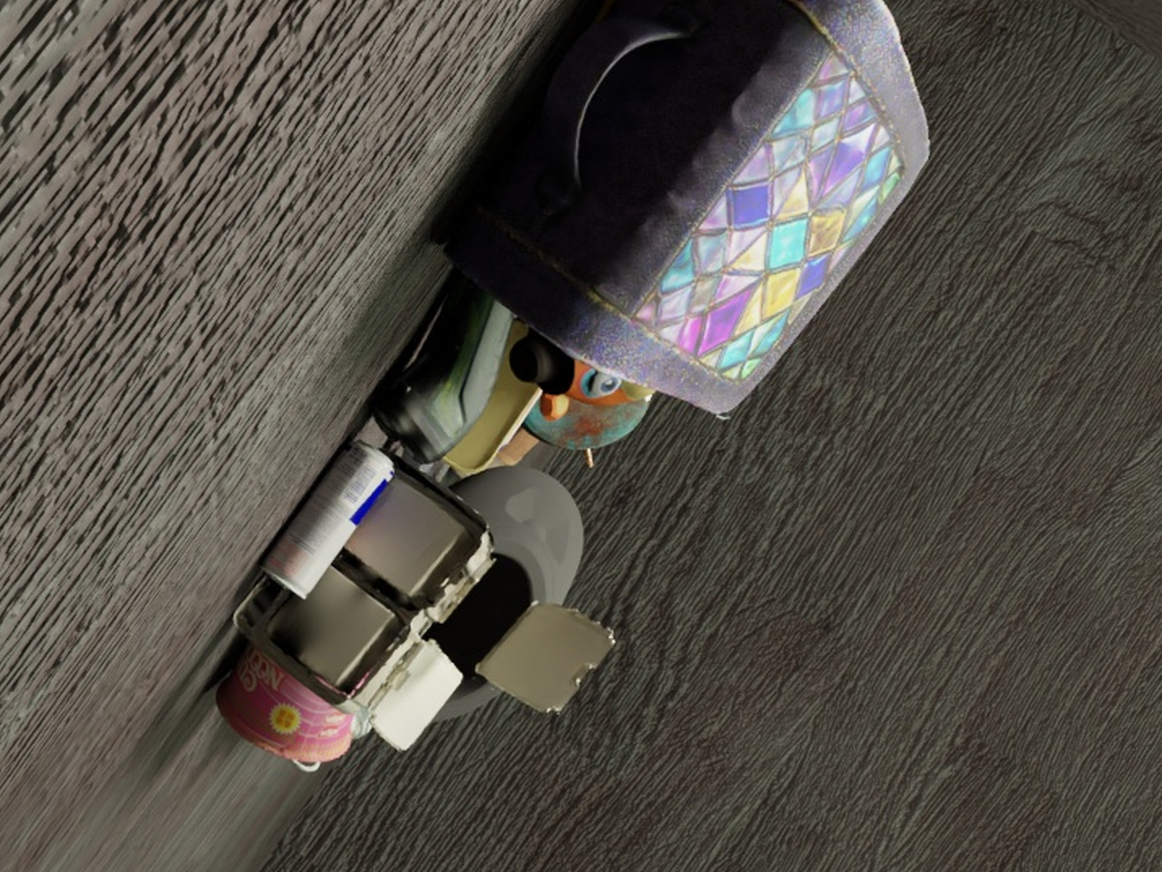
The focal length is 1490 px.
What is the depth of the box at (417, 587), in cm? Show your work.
Edges: (235, 632), (612, 632)
True size ~ 22.8 cm
Size in pixels = 612 - 235 = 377 px
Depth = focal length * true size / size in pixels = 1490 * 22.8 / 377 = 90.1 cm
